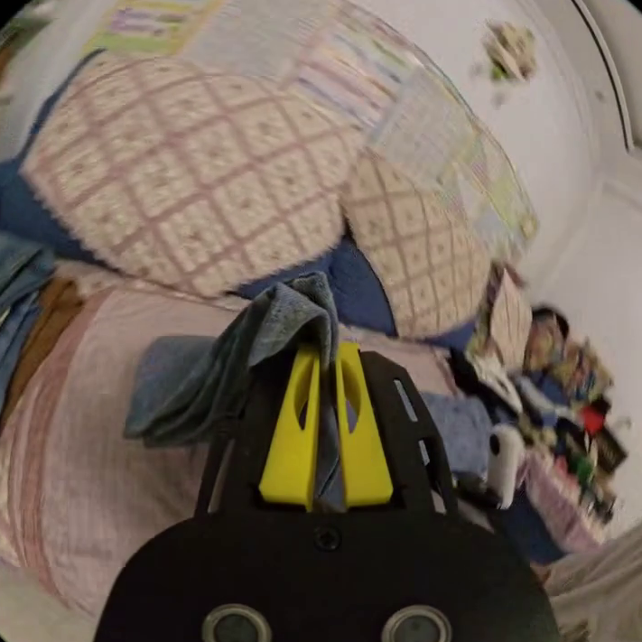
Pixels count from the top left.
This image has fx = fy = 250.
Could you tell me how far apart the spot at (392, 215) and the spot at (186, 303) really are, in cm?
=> Close to 90.2 cm.
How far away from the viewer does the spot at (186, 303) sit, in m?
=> Approximately 0.733 m.
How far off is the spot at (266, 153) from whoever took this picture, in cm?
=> Approximately 74.5 cm.
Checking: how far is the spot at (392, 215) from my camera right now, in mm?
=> It's roughly 1062 mm from the lens.
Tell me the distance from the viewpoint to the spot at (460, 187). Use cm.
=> 157.2 cm from the camera.
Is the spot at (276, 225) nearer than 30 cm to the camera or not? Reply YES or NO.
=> NO
